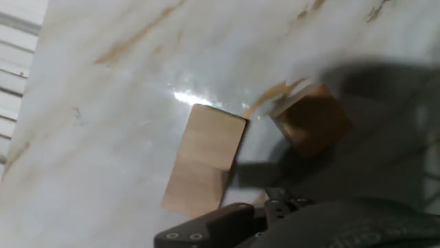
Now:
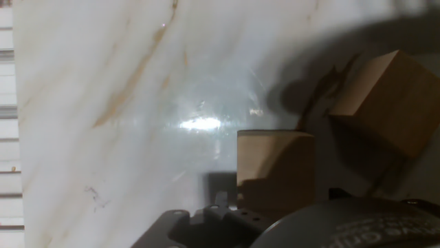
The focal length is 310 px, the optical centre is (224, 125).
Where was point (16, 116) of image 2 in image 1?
[38, 34]
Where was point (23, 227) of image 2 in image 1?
[16, 121]
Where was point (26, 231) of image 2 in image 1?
[17, 124]
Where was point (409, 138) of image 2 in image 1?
[309, 146]
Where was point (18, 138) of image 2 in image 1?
[34, 52]
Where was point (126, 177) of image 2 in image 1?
[106, 109]
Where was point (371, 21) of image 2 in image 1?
[323, 57]
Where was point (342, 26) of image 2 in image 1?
[301, 54]
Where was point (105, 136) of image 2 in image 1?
[100, 74]
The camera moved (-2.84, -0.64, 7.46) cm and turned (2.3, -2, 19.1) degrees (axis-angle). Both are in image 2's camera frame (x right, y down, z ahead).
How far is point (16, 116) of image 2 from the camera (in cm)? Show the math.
Same point in image 1: (38, 34)
Lens distortion: small
Corrected for the turn = (38, 34) rotated by (-2.3, 2, -19.1) degrees = (37, 111)
Shift in x = 37 − 16 = 21 px
Pixels from centre = 37 − 224 = -187 px
Depth = (focal length × move right − pixels from centre × move ahead) ÷ shift = (310 × (-2.84) − (-187) × 7.46) ÷ 21 = (-880.4 − (-1395.02)) ÷ 21 = 514.62 ÷ 21 = 24.5 cm
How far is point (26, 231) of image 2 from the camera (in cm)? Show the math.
Same point in image 1: (17, 124)
Lens distortion: small
Corrected for the turn = (17, 124) rotated by (-2.3, 2, -19.1) degrees = (44, 201)
Shift in y = 201 − 231 = -30 px
Pixels from centre = 201 − 125 = 76 px
Depth = (focal length × move down − pixels from centre × move ahead) ÷ shift = (310 × (-0.64) − 76 × 7.46) ÷ (-30) = (-198.4 − 566.96) ÷ (-30) = -765.36 ÷ (-30) = 25.5 cm
